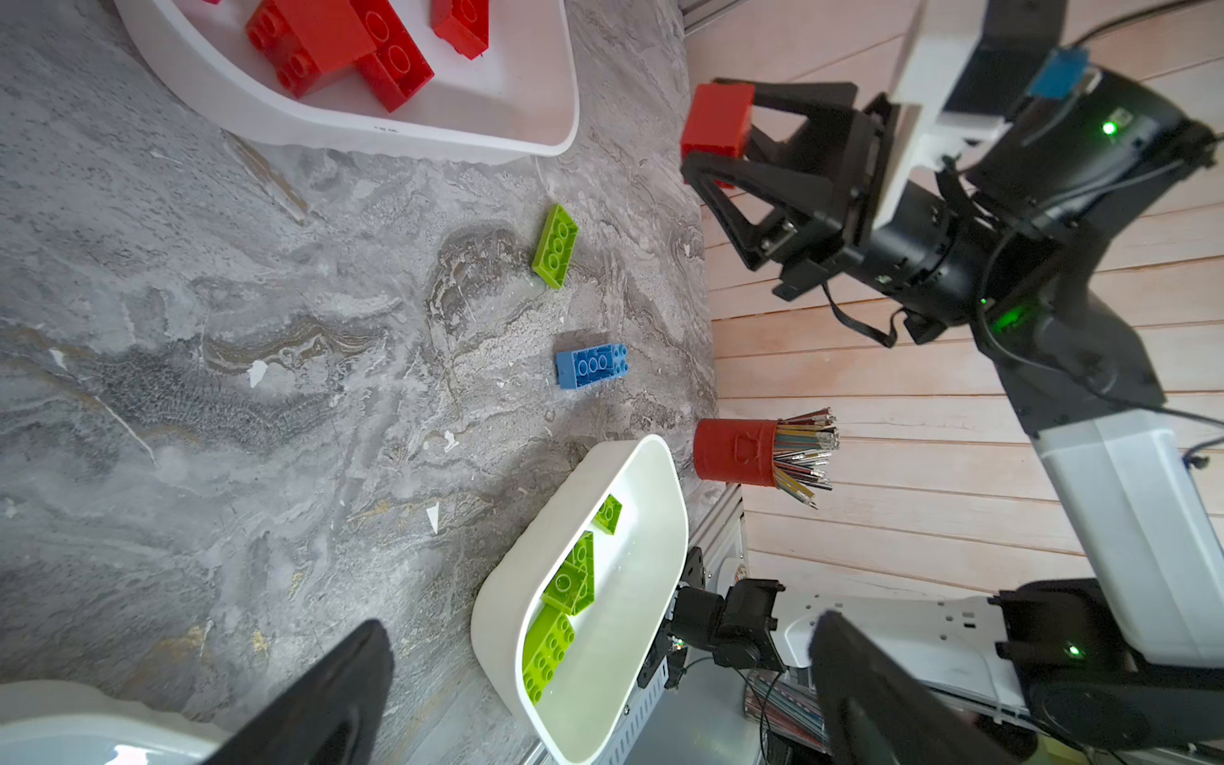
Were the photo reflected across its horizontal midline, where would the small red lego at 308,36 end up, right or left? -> left
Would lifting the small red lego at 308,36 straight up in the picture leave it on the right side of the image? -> no
